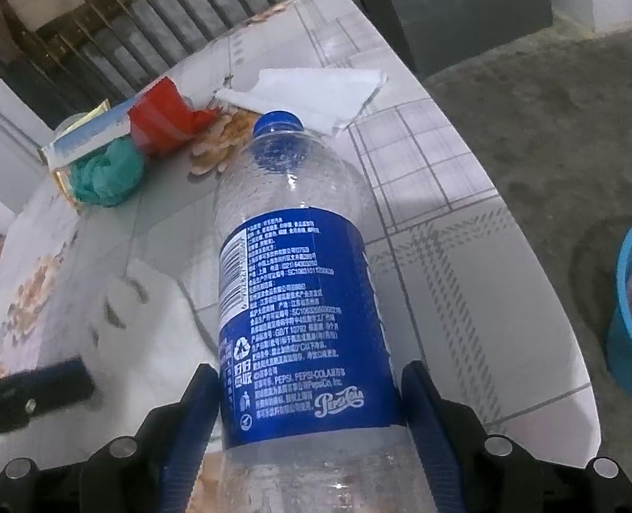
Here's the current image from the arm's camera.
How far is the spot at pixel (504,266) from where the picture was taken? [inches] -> 5.9
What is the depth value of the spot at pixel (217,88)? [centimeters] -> 38.7
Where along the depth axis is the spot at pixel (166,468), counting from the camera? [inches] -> 2.7
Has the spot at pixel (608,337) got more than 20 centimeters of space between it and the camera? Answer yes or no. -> Yes
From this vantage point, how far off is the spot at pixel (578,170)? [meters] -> 0.643
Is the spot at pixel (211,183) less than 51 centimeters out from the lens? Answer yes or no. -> Yes
